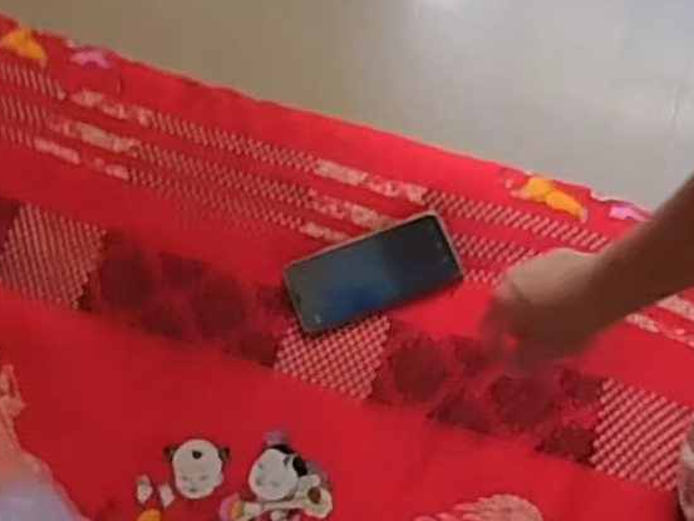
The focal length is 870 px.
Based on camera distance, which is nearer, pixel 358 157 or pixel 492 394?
pixel 492 394

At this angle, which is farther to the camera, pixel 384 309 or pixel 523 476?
pixel 384 309

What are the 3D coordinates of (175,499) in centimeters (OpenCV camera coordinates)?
(-14.7, 20.5, 75.1)

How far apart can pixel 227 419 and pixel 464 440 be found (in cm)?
21.2

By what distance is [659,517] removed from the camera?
69.0 centimetres

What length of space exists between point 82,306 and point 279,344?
194 mm

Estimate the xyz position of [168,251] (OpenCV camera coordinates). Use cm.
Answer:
(-17.4, -0.8, 85.9)

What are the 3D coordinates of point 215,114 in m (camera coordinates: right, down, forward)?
(-0.138, -0.154, 0.925)

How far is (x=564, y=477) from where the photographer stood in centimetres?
72.1

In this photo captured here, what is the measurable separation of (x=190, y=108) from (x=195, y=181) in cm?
9.3

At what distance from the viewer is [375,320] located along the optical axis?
81.8 cm

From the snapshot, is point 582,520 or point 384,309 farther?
point 384,309

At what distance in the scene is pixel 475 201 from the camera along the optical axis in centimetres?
85.9

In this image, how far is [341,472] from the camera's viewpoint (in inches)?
29.66

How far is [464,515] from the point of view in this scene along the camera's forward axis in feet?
2.356

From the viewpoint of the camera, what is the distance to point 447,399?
2.527 ft

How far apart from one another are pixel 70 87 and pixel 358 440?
0.493m

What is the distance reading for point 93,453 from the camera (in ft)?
2.529

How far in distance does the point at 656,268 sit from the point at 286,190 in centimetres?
46.0

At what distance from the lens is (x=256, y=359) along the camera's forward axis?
0.808 metres

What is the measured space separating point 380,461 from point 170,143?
1.310 feet
